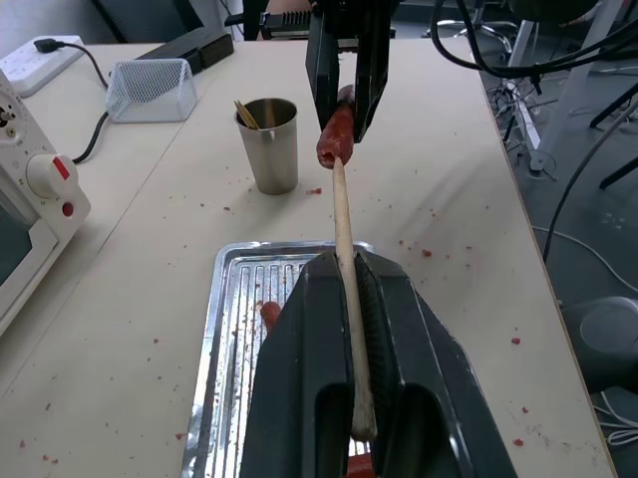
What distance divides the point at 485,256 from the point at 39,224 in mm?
367

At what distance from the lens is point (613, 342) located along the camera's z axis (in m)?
0.39

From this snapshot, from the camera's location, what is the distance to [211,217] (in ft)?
1.28

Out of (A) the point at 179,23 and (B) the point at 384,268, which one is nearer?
(B) the point at 384,268

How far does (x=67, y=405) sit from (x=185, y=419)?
8.8 centimetres

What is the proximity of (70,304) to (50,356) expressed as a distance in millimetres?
48

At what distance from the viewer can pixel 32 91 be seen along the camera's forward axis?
636 mm

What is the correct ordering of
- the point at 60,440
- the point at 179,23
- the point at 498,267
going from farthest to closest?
1. the point at 179,23
2. the point at 498,267
3. the point at 60,440

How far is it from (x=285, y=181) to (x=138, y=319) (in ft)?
0.62

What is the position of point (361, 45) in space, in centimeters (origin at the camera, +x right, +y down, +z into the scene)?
(2.2, -9.8, 19.6)

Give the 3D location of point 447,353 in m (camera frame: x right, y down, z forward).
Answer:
(0.021, 0.019, 0.064)

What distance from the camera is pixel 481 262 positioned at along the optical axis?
1.060ft

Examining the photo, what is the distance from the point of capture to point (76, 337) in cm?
30.5

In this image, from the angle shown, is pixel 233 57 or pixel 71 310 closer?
pixel 71 310

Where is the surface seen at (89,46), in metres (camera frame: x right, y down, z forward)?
(-0.437, -0.374, 0.743)

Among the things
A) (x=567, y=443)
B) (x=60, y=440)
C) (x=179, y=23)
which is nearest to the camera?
(x=567, y=443)

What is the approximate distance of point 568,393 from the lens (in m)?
0.24

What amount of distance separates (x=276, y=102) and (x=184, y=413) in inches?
11.16

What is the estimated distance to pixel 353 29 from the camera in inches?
7.91

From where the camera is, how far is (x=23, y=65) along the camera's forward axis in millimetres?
647

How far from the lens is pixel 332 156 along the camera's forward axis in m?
0.16

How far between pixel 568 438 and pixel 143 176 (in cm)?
45.6

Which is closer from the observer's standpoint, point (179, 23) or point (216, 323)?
point (216, 323)
